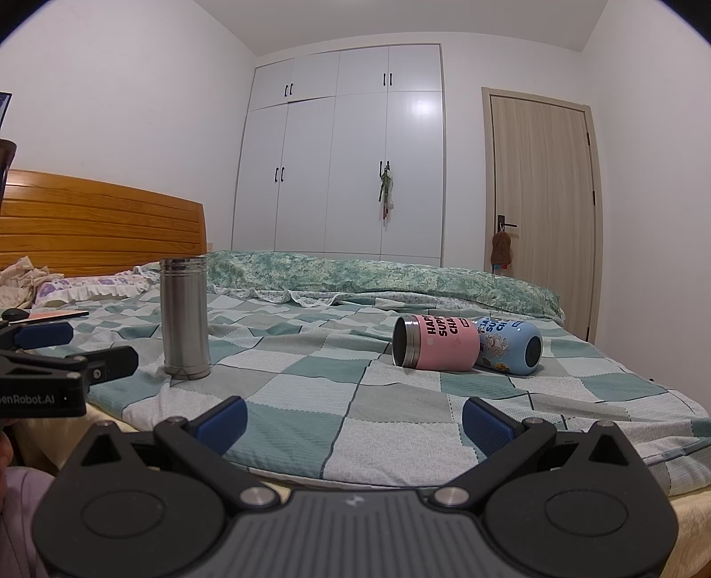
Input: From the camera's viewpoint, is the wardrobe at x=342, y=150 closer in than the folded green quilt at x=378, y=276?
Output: no
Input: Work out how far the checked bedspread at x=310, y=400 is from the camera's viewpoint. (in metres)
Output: 0.329 metres
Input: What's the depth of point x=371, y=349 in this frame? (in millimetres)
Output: 566 millimetres
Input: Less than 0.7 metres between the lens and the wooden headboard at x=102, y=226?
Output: no
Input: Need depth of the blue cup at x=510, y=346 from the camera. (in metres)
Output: 0.435 metres
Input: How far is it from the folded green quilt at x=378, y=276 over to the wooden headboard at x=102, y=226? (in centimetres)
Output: 147.8 centimetres
